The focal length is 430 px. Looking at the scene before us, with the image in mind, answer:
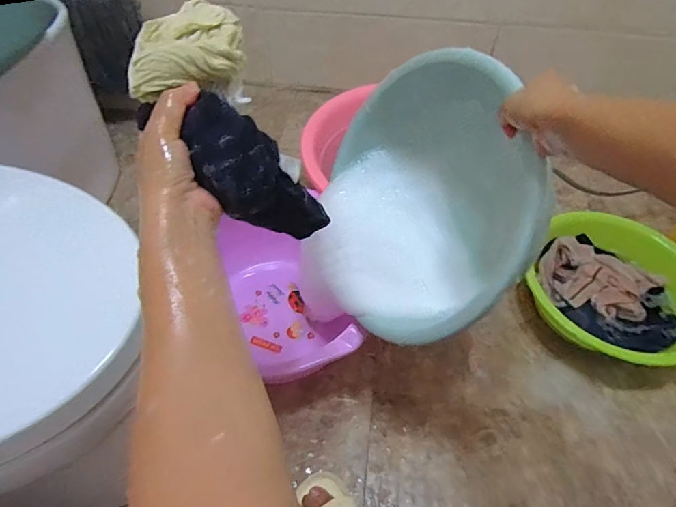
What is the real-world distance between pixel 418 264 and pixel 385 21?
835 mm

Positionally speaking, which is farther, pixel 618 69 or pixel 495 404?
pixel 618 69

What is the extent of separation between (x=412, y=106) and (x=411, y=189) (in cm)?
12.3

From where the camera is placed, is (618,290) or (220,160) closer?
(220,160)

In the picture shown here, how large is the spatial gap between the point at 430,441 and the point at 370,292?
0.298 meters

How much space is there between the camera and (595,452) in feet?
2.373

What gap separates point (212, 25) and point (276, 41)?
3.184ft

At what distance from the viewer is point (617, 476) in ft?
2.303

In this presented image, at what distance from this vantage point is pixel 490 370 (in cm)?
80.7

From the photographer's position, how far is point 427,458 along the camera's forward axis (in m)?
0.723

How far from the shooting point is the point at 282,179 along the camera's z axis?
33.6 centimetres

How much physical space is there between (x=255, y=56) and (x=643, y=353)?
1.160 meters

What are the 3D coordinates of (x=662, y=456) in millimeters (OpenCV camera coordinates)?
(525, 330, 722)

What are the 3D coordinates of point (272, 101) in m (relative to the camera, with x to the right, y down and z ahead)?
(-0.192, -0.443, 1.243)

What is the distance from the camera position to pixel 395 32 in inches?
46.41

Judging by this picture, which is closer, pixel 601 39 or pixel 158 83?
pixel 158 83

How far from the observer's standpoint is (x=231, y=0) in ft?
3.681

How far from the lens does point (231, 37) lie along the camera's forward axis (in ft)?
1.154

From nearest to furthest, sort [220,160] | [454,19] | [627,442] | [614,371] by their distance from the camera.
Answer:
[220,160] → [627,442] → [614,371] → [454,19]

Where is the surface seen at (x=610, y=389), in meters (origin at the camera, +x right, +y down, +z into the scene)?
(0.482, 0.241, 0.783)

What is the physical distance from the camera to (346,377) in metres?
0.798

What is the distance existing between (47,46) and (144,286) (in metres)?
0.689

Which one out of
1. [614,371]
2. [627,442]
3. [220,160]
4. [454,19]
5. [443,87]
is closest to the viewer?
[220,160]
